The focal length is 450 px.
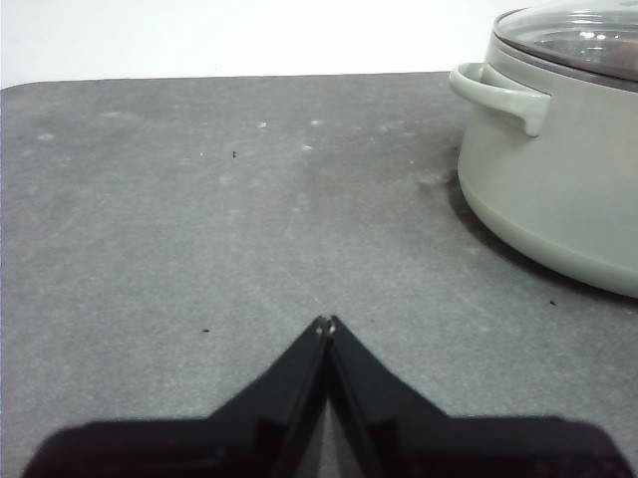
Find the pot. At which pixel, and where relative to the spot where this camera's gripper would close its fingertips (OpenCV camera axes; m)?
(558,179), offset (0.137, -0.062, 0.136)

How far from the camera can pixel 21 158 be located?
45.7cm

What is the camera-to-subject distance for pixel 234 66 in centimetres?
69.0

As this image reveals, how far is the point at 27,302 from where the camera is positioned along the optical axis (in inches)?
11.37

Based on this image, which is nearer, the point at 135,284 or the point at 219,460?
the point at 219,460

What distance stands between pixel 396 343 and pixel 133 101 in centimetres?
51.4

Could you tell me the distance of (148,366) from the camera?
0.249 metres

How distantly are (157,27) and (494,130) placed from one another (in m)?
0.547

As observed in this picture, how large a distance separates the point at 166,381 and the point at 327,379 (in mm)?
158

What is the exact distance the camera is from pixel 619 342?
266mm

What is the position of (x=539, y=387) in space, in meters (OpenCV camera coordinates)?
(0.113, 0.079, 0.241)

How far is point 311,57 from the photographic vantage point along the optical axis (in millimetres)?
694

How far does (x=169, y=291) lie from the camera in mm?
298

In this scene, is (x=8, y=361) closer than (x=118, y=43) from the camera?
Yes

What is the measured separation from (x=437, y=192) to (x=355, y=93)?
0.288m

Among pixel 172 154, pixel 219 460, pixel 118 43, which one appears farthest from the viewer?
pixel 118 43

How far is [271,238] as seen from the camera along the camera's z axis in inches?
13.69

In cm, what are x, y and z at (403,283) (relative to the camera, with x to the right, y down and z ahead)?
(5.2, 3.0, 30.8)
